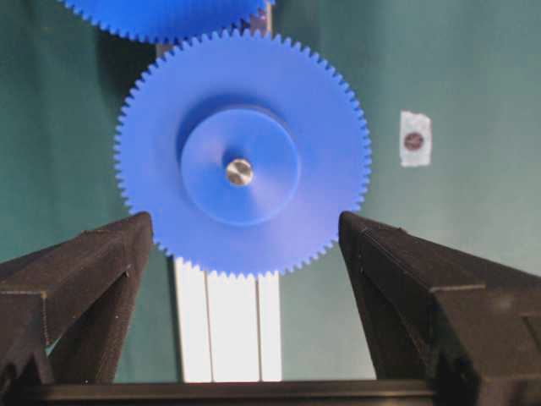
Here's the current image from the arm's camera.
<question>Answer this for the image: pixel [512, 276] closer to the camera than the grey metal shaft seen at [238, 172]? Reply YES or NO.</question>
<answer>YES</answer>
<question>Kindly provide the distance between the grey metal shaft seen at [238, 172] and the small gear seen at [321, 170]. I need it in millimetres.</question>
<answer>42 mm</answer>
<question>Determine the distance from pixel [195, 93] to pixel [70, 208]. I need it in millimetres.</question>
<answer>141 mm</answer>
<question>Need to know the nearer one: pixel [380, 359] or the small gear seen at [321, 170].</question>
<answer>pixel [380, 359]</answer>
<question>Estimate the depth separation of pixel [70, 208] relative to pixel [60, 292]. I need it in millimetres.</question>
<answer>244 mm</answer>
